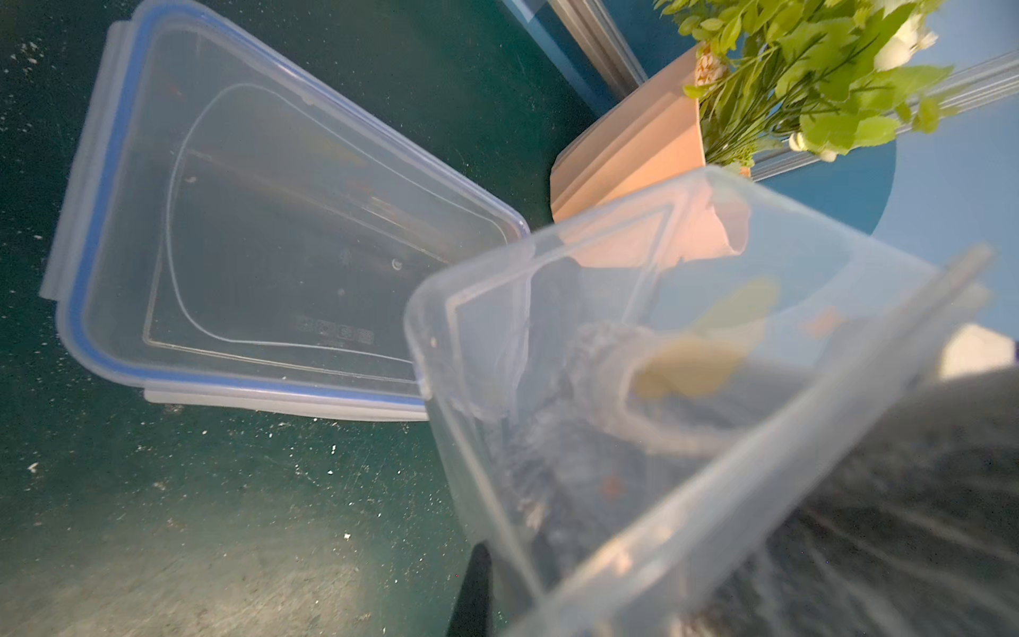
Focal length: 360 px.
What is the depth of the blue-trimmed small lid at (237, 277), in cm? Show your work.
Real size: about 22.6 cm
Opposite edges: (169, 401), (339, 94)
Apparent size = sqrt((339 - 169)^2 + (401 - 94)^2) = 351 px
Depth = focal length * real size / apparent size = 360 * 22.6 / 351 = 23.2 cm
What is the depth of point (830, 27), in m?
0.27
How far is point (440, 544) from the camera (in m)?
0.32
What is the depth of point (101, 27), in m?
0.19
